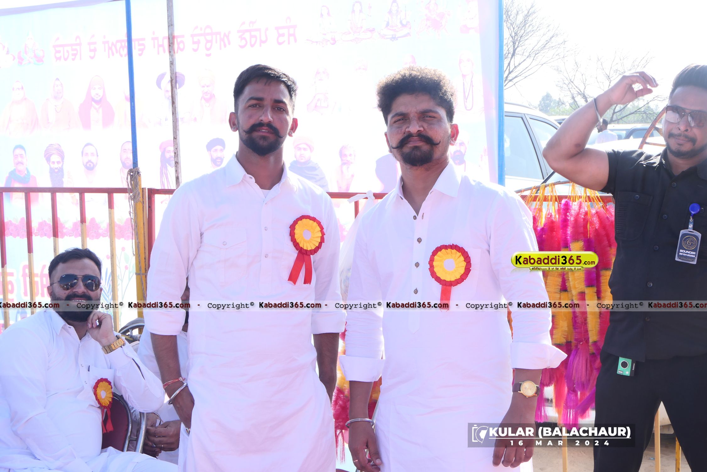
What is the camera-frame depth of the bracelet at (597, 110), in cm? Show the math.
Opposite edges: (594, 98), (600, 126)
True size parallel to the image plane ≈ 7.6 cm
Size in the image = √((600 − 594)² + (126 − 98)²) = 29 px
Focal length ≈ 1180 px
Distance = focal length × true size / size in the image = 1180 × 7.6 / 29 = 309.2 cm
